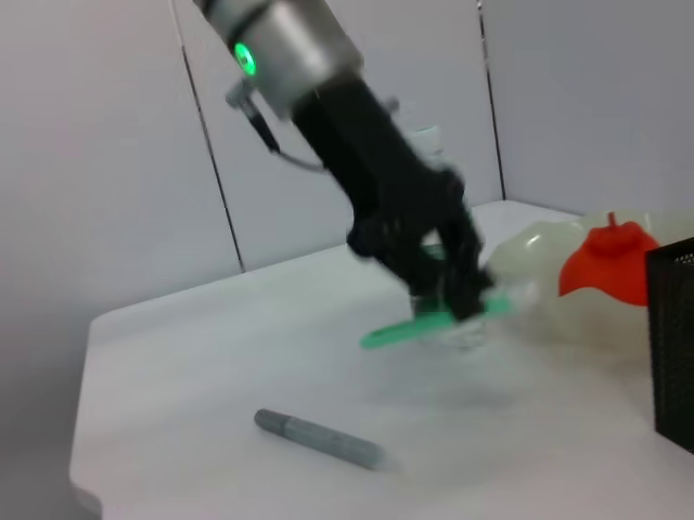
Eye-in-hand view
Judge whether the spot at pixel (101, 333) lies more than 18 inches away from the camera. (Y/N) Answer: Y
Judge whether the spot at pixel (621, 35) lies more than 20 inches away from the camera. (Y/N) Answer: Y
Judge whether the spot at pixel (39, 220) lies more than 13 inches away from the camera. (Y/N) Answer: Y
Judge whether the spot at pixel (521, 124) lies more than 20 inches away from the camera. (Y/N) Answer: Y
Judge whether the spot at pixel (473, 284) lies more than 6.7 inches away from the camera. (Y/N) Answer: Y
Judge whether the spot at pixel (427, 76) lies more than 20 inches away from the camera. (Y/N) Answer: Y
Along the viewing direction, how far away is the spot at pixel (566, 382) in inches? Answer: 17.9
Can you estimate how far the spot at pixel (621, 35) is from the spot at pixel (427, 76) in inches? Answer: 11.3
